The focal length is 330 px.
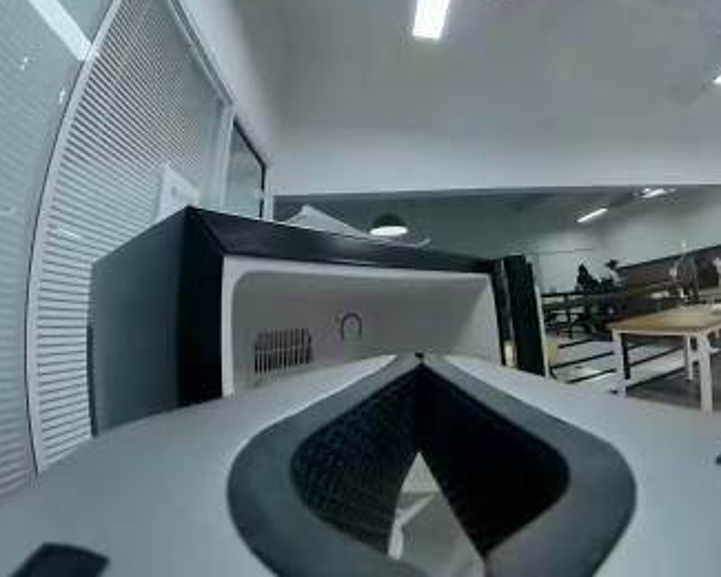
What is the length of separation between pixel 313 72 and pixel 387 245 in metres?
3.309

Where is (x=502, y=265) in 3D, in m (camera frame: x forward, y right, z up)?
(0.450, 0.199, 0.027)

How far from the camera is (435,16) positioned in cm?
159.4

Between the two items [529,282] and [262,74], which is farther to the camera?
[262,74]

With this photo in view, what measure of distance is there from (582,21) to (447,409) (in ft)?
11.661

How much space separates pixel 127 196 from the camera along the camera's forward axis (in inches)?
40.49

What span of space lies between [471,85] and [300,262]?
350.5 cm

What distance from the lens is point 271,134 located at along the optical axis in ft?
8.760

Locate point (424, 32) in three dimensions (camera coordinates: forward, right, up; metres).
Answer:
(1.747, 0.385, 1.662)

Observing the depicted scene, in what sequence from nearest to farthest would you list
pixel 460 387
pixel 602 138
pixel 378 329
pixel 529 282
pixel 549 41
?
pixel 460 387 → pixel 529 282 → pixel 378 329 → pixel 549 41 → pixel 602 138

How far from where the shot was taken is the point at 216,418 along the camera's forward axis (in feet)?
0.270

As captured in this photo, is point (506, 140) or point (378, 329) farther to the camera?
point (506, 140)

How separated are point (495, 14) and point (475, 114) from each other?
39.28 inches

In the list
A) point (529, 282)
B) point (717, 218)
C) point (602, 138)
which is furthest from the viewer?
point (717, 218)

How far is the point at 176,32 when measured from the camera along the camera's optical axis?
3.689 feet

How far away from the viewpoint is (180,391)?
0.153 m

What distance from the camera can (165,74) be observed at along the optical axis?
3.694 feet

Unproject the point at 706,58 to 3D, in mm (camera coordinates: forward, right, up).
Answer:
(1962, 3879, 2323)

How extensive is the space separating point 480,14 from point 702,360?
10.499ft

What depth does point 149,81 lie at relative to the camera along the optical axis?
104.0 centimetres

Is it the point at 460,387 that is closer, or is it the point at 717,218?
the point at 460,387

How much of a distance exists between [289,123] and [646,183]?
154.87 inches

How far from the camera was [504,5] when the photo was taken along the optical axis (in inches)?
76.47
